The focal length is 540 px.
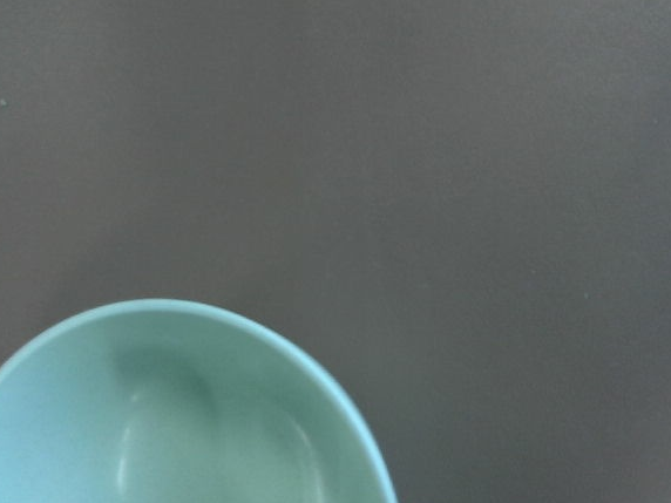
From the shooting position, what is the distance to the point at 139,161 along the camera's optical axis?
215 mm

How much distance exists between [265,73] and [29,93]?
10.5cm

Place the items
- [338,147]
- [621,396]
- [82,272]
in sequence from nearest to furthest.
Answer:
1. [621,396]
2. [338,147]
3. [82,272]

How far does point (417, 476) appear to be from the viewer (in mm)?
182

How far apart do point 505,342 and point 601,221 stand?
5.0 centimetres

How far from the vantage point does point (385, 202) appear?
19.1 cm

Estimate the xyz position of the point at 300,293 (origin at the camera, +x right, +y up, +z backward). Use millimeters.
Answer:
(-12, -15, -196)

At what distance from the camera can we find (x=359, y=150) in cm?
19.5

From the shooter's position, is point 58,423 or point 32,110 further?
point 32,110

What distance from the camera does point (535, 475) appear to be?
174mm

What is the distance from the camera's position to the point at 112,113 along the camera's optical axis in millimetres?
219

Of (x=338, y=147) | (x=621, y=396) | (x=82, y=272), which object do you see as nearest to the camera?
(x=621, y=396)

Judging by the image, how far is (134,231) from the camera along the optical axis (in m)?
0.213

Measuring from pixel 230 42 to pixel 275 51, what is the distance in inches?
0.74

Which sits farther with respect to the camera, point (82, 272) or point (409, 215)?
point (82, 272)

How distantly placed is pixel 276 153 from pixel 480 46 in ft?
0.267

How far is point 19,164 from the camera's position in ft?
0.746

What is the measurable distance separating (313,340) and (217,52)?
117 mm

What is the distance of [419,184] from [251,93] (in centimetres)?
7.3

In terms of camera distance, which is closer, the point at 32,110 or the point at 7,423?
the point at 7,423

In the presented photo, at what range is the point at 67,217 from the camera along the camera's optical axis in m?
0.220

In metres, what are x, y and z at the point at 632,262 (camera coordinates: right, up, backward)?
(0.095, -0.003, -0.172)

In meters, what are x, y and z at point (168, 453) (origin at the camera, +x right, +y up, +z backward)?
(-0.059, -0.071, -0.191)
